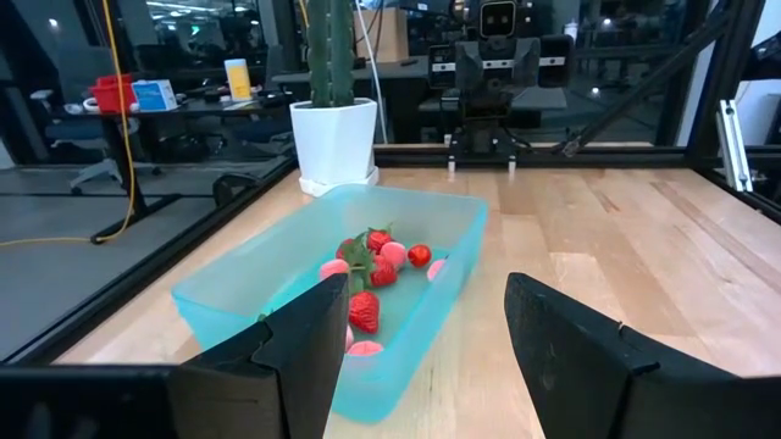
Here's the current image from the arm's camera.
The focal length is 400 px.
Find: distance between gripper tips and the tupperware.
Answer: 310 millimeters
